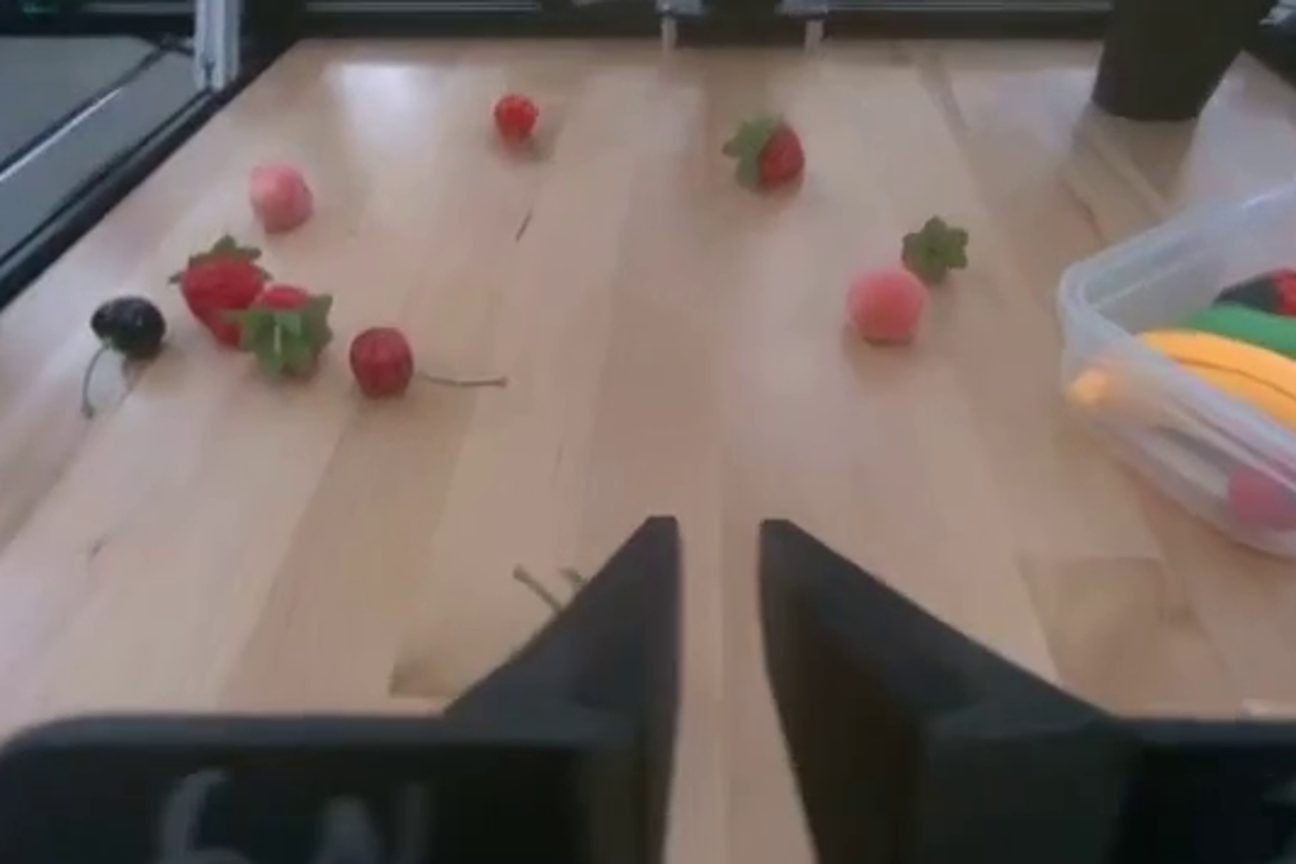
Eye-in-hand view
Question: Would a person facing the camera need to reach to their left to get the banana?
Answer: Yes

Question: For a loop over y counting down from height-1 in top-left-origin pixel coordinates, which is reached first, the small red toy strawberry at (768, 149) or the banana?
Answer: The banana

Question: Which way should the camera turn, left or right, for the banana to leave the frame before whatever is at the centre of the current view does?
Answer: Left

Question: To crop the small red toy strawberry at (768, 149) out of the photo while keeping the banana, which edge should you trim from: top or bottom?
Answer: Top

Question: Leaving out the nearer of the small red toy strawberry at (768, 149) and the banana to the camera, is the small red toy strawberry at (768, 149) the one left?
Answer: Yes

